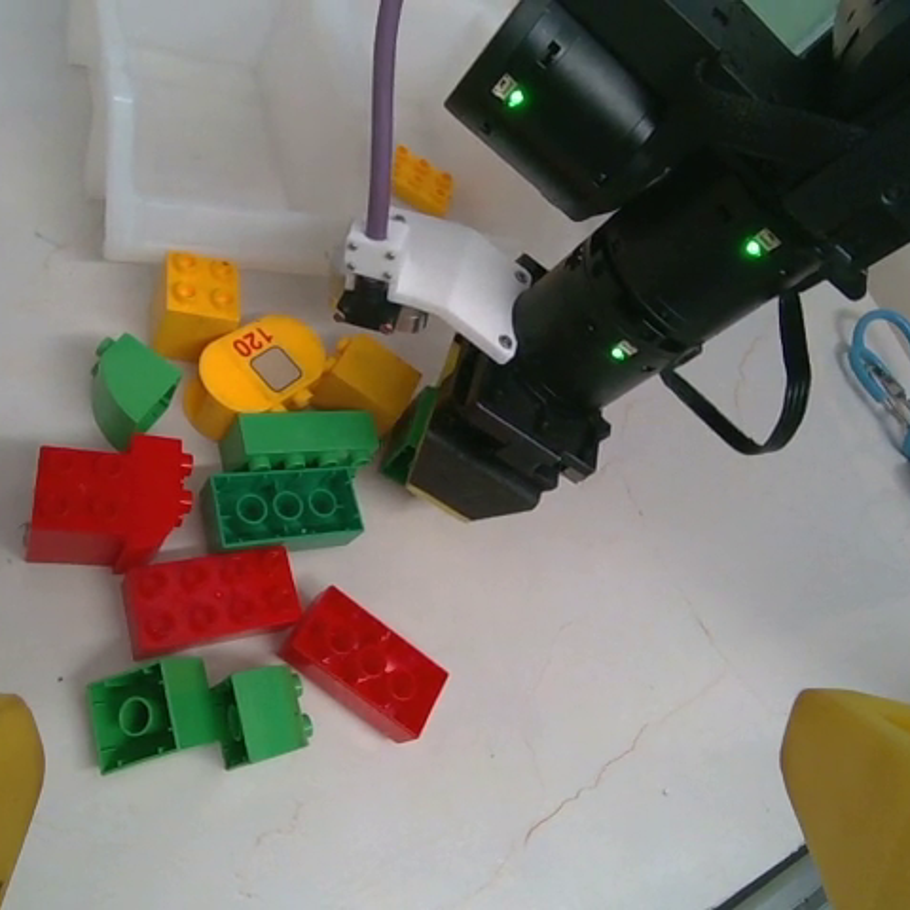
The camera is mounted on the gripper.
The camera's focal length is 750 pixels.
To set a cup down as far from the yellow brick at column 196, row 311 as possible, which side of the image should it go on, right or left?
right
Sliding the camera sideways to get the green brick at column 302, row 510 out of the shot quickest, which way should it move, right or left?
right
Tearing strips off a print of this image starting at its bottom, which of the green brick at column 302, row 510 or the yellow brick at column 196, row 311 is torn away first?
the green brick
